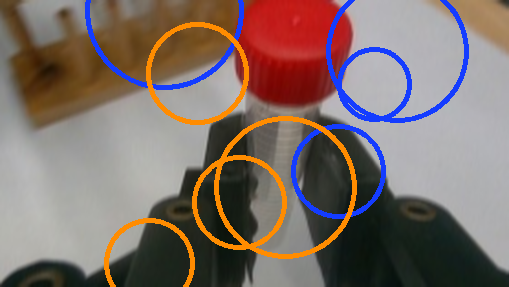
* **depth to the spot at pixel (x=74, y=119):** 28 cm
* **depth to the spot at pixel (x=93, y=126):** 27 cm
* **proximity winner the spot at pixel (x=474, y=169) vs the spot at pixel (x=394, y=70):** The spot at pixel (x=474, y=169)
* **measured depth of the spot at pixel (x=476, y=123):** 30 cm
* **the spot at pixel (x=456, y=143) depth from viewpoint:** 29 cm
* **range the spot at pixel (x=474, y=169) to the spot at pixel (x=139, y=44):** 26 cm
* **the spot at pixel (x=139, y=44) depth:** 30 cm
